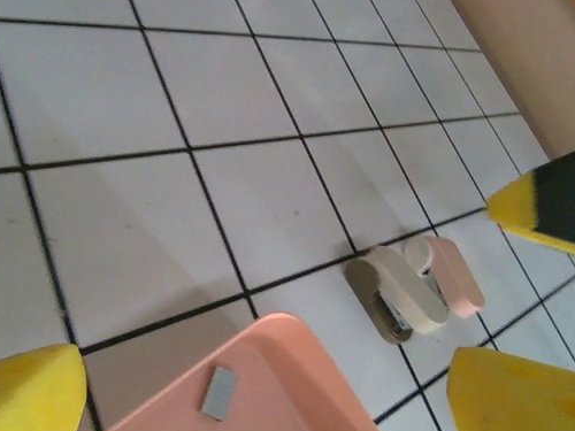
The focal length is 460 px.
What's the range from the camera to the point at x=338, y=395?
(A) 5.4 in
(B) 16.2 in
(C) 28.1 in
(D) 9.3 in
D

What's the range from the camera to the pink mini stapler seen at x=454, y=275?
(A) 20.4 in
(B) 31.3 in
(C) 13.3 in
(D) 47.8 in
C

What's the range from the camera to the point at x=497, y=186?
(A) 19.3 in
(B) 10.8 in
A

What's the range from the camera to the beige-and-olive mini stapler seen at x=391, y=292?
(A) 23.8 in
(B) 47.2 in
(C) 12.0 in
(D) 6.0 in
C

What's the range from the camera to the point at x=220, y=363?
(A) 38.8 in
(B) 4.7 in
(C) 19.2 in
(D) 9.5 in
D

What's the range from the camera to the point at x=185, y=140?
(A) 18.1 in
(B) 11.6 in
B

